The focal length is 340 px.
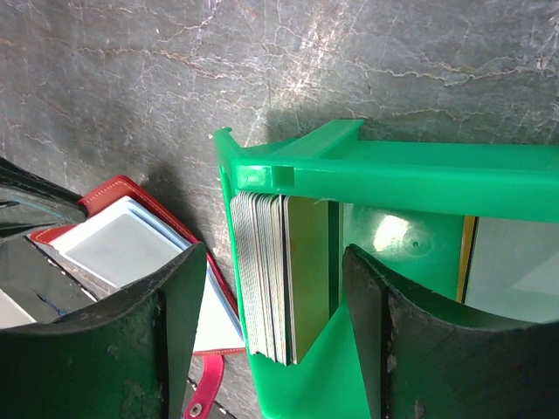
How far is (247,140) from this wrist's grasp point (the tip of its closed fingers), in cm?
7.0

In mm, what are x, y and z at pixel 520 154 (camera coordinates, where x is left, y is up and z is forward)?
(-88, 21, 124)

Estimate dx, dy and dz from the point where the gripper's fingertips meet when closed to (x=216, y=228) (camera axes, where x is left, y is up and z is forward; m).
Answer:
(0.038, 0.006, 0.075)

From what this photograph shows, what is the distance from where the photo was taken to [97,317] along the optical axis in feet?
0.243

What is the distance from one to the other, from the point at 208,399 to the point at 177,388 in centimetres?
17.8

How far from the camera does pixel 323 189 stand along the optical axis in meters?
0.096

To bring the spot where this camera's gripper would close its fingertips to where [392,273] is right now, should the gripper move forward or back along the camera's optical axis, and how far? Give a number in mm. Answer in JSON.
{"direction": "back", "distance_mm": 43}

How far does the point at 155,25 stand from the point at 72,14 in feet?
0.214

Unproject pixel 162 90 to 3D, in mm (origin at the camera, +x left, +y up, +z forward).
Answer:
(68, 71, 200)

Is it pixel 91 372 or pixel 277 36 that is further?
pixel 277 36

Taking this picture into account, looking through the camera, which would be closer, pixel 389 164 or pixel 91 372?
pixel 91 372

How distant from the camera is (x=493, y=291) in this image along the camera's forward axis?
0.164 metres

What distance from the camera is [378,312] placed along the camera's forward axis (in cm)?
9.9

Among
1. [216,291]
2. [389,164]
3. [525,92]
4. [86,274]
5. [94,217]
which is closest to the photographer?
[389,164]

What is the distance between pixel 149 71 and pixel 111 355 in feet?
0.584

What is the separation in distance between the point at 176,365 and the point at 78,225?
0.156 meters

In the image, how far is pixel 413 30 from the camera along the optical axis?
13.7 cm

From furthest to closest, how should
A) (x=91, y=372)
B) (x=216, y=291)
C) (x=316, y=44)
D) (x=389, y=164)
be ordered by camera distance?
1. (x=216, y=291)
2. (x=316, y=44)
3. (x=389, y=164)
4. (x=91, y=372)

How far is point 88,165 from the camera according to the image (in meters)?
0.255

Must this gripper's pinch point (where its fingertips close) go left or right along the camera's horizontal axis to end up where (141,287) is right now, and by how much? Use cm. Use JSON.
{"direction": "left", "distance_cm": 3.6}

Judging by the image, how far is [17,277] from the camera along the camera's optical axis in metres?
0.375

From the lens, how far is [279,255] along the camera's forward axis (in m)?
0.121

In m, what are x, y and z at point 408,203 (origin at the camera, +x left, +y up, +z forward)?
(-0.033, 0.002, 0.088)

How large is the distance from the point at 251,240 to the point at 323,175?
4.3cm

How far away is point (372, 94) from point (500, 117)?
52 millimetres

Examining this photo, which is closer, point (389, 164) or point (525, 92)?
point (389, 164)

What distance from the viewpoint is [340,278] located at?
168mm
